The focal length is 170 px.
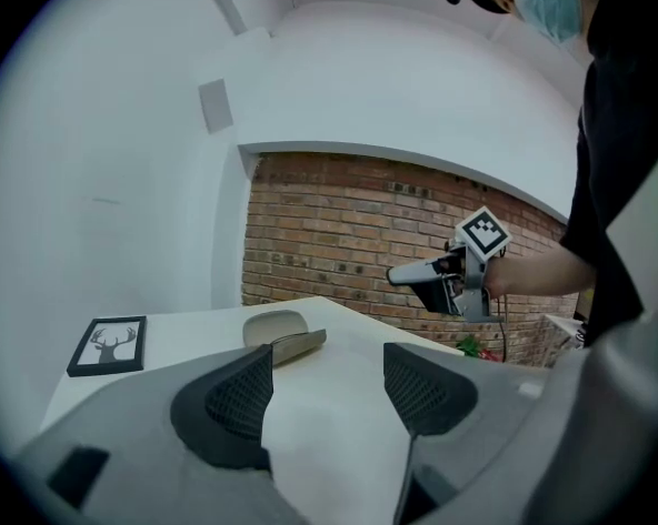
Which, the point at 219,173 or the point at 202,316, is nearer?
the point at 202,316

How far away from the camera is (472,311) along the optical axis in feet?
0.603

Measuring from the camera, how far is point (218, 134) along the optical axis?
57.5 cm

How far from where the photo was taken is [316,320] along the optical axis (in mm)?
521

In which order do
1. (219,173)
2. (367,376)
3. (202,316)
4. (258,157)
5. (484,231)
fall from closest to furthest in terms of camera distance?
(484,231), (367,376), (202,316), (219,173), (258,157)

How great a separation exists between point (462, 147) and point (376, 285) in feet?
2.476

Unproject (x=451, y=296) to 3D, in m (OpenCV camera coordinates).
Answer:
(0.189, 0.053, 0.221)

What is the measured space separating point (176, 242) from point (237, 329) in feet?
1.615

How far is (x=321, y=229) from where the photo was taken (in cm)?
76.7

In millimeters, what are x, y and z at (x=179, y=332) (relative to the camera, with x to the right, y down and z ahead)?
(-361, 167, 307)

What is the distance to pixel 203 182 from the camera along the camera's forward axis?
1.936 feet

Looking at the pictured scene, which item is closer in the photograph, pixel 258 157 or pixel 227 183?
pixel 227 183

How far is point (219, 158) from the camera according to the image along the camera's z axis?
585mm

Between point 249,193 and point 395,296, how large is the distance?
0.892 meters

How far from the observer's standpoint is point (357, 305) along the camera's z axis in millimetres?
775

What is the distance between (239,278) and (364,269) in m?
0.629

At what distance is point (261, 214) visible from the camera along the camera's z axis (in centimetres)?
78.9

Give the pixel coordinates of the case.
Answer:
(282,332)
